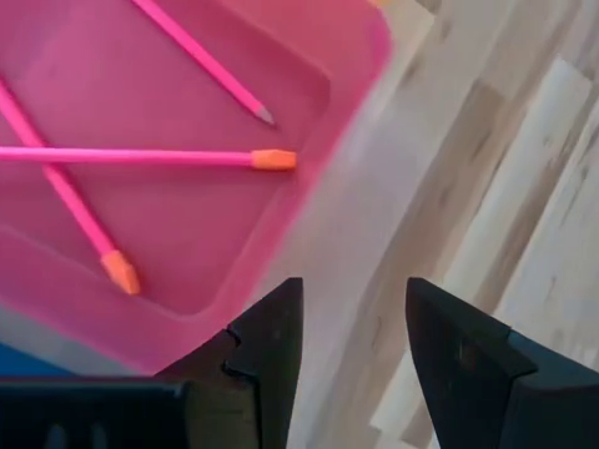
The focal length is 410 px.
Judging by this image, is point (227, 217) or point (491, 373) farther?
point (227, 217)

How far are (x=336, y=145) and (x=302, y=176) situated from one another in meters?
0.028

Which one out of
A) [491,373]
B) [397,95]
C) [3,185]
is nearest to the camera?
[491,373]

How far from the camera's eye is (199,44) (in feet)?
0.756

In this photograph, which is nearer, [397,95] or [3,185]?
[3,185]

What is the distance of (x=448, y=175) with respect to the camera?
25.4 centimetres

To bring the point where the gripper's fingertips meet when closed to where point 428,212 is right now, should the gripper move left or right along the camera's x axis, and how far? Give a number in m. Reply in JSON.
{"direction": "right", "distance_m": 0.065}

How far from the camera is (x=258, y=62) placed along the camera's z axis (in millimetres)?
236

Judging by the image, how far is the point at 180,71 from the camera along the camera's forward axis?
230 mm

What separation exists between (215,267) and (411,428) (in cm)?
15.8

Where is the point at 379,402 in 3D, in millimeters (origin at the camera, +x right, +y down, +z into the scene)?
(50, 110, 246)

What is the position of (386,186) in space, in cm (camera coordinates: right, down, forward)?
(5.4, -2.4, 24.8)

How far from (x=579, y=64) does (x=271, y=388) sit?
31.8cm

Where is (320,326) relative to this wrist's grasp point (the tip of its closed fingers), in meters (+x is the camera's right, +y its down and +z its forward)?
(-0.005, 0.041, 0.133)

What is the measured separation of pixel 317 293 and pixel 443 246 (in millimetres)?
87

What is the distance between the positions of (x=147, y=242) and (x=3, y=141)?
88 millimetres

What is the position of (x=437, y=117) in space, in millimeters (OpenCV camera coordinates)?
(88, -68, 254)

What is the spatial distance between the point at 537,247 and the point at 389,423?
0.152 meters

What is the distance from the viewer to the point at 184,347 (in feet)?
0.754

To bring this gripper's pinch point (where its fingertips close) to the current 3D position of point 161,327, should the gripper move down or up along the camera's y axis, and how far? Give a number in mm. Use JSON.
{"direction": "down", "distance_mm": 37}

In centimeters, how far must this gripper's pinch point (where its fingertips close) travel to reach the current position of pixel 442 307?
2.8

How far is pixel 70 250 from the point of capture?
0.222m

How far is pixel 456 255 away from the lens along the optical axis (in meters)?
0.254

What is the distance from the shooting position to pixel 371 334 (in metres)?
0.246

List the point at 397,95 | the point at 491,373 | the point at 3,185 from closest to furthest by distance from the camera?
the point at 491,373 < the point at 3,185 < the point at 397,95

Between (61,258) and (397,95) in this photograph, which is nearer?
(61,258)

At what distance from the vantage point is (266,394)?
0.063 meters
